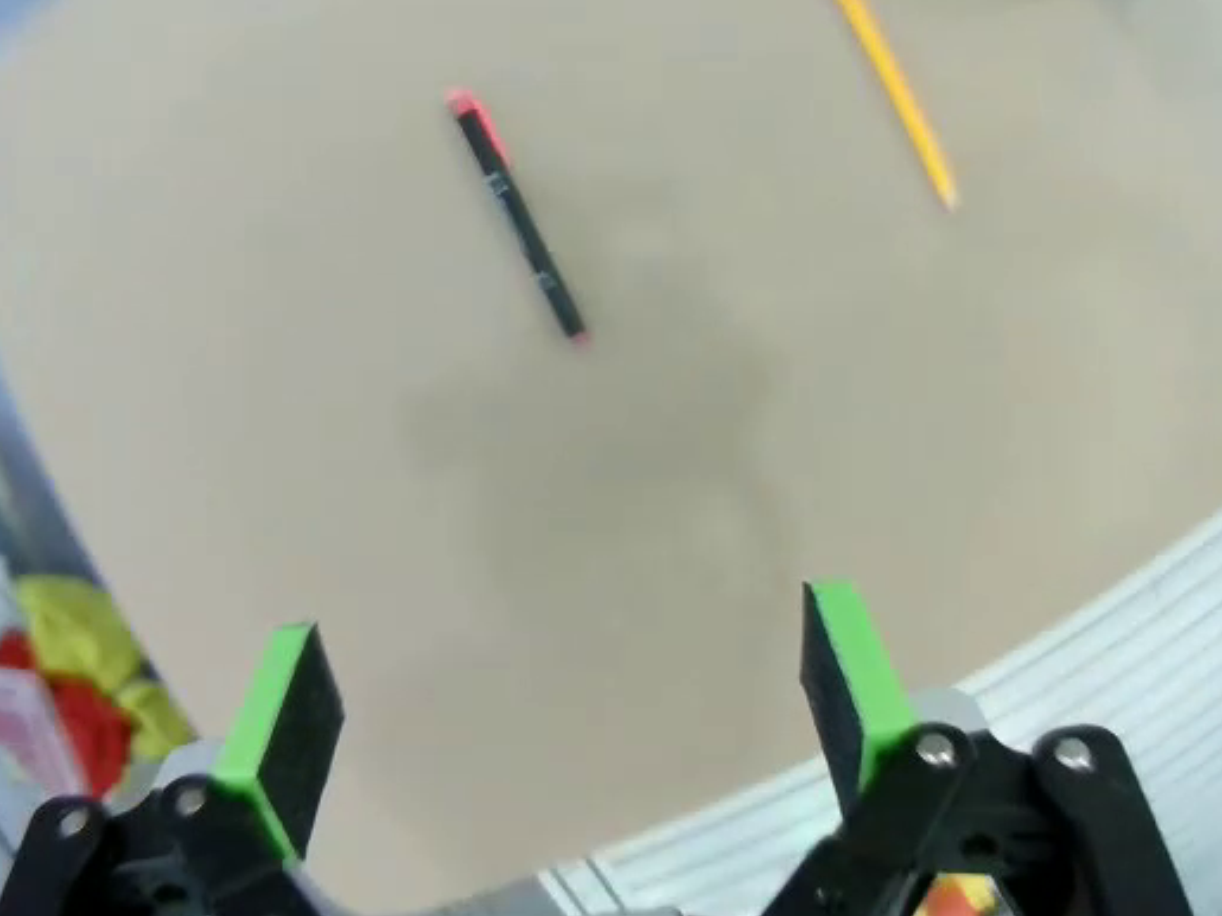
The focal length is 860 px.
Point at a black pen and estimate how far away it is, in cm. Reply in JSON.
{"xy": [466, 105], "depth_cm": 40.5}
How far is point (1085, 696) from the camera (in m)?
0.550
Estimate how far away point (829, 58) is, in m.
0.393
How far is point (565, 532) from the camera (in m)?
0.432
